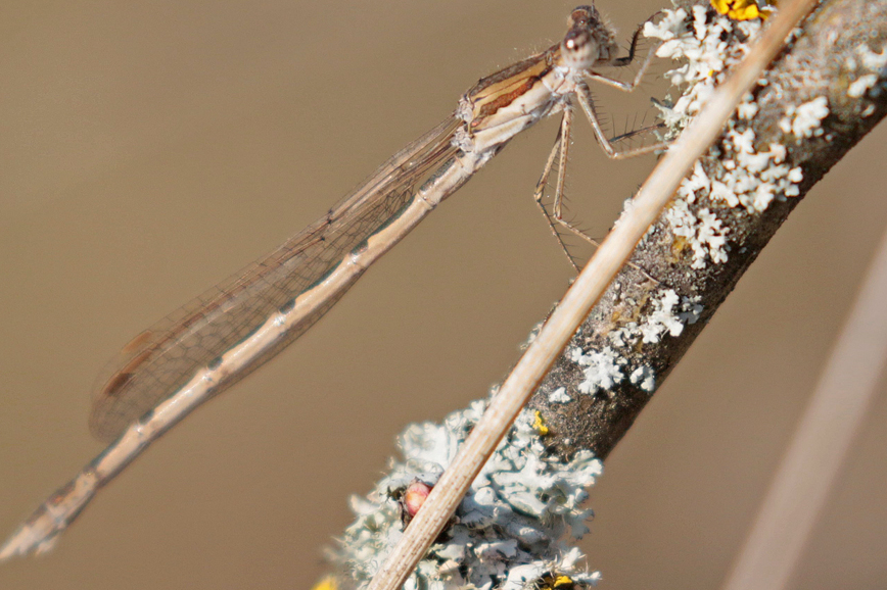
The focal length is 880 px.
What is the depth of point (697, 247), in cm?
4.0
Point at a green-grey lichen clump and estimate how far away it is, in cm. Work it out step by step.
Position in the image: (481, 523)
Edges: (336, 559), (600, 472)
Apparent span = sqrt((600 - 336)^2 + (559 - 472)^2) = 278 px
Real span: about 1.4 cm
Depth = focal length * real span / apparent span = 880 * 1.4 / 278 = 4.4 cm
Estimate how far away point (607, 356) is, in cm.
4.3
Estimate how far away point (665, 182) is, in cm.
3.7
